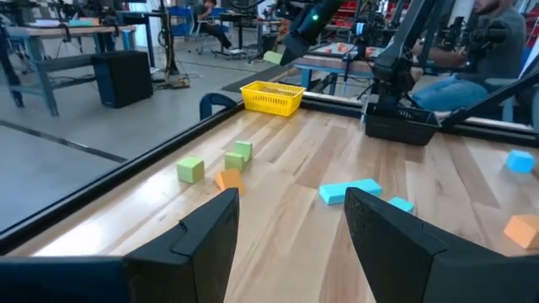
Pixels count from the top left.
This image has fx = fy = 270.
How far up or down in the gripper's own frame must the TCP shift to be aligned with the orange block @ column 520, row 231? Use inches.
Shift 5.8 inches down.
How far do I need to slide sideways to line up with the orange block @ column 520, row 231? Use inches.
Looks like 11.7 inches right.
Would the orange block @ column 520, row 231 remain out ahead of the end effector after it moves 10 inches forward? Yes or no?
No
